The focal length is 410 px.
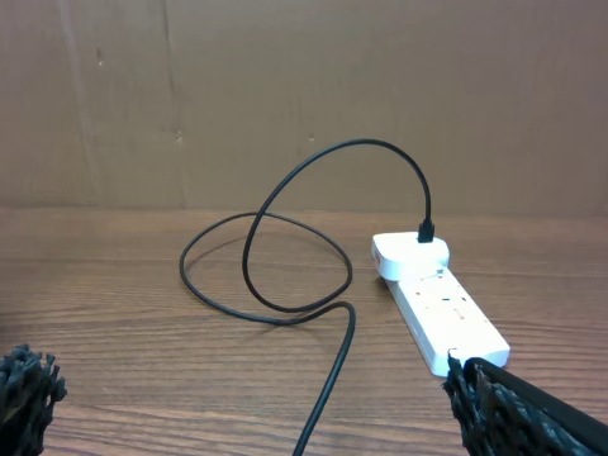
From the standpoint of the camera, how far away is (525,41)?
1.748 feet

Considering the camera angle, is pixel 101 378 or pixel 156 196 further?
pixel 156 196

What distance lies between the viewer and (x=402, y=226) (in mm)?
591

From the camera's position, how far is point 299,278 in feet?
1.517

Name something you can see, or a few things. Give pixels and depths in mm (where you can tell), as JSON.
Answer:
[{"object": "cable", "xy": [340, 360]}, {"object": "brown cardboard wall", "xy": [276, 88], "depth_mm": 554}]

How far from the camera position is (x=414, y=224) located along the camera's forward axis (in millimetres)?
592

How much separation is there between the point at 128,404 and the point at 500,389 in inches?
11.49

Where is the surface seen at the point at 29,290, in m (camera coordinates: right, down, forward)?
(-0.300, 0.069, 0.420)

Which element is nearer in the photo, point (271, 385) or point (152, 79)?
point (271, 385)

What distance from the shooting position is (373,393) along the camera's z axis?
0.322m

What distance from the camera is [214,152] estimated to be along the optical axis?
1.945ft

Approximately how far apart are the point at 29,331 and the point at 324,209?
16.35 inches

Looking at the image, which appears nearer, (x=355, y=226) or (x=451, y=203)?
(x=355, y=226)

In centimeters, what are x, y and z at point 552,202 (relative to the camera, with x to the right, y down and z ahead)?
(35.6, -3.8, 63.0)

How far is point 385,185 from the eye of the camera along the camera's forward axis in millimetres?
617

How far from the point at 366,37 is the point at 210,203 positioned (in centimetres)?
31.8

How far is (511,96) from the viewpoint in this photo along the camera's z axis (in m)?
0.563

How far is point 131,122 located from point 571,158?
2.028 feet
